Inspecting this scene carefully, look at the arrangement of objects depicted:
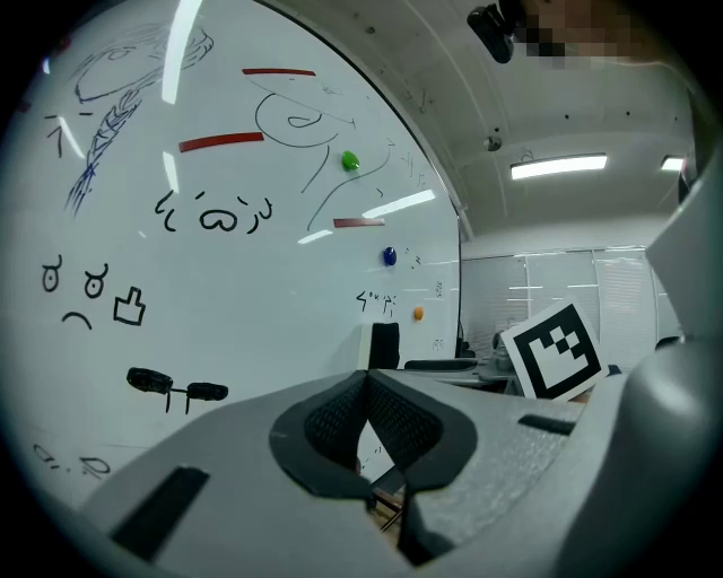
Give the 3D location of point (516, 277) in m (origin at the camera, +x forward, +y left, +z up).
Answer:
(2.215, -2.501, 0.172)

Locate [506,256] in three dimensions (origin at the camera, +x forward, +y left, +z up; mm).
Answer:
(2346, -2415, 520)

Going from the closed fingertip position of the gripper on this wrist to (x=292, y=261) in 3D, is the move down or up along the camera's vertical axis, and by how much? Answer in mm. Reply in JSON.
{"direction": "up", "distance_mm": 79}

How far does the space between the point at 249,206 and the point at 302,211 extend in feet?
0.175

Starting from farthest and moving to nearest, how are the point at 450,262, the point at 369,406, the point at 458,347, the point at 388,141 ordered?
1. the point at 458,347
2. the point at 450,262
3. the point at 388,141
4. the point at 369,406

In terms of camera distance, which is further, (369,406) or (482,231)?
(482,231)

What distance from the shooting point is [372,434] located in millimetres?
230

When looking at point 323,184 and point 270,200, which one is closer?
point 270,200

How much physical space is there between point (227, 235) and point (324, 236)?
0.321ft

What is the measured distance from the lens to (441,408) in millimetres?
61

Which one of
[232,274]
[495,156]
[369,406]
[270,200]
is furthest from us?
[495,156]

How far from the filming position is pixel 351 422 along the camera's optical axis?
8.3cm

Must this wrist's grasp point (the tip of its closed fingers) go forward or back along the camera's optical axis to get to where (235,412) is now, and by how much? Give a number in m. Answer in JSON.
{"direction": "back", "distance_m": 0.058}

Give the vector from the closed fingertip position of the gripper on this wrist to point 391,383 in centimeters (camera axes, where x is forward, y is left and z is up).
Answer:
(-2.3, -0.8, 0.0)

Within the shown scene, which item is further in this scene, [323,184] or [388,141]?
[388,141]

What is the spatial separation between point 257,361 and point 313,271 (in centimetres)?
10.2

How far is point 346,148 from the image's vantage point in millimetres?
207

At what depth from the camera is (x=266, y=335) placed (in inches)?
5.31

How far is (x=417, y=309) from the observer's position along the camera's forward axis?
0.336m

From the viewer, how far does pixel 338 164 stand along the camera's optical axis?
0.197 metres

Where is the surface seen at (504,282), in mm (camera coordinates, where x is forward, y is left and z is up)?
(2330, -2323, 81)

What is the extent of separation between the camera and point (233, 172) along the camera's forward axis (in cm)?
11.0

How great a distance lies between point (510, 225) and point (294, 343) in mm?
3571

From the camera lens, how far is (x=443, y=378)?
128mm

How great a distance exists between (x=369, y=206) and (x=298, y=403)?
0.828 feet

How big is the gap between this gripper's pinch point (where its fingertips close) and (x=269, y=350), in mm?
95

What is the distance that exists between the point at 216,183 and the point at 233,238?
0.051 metres
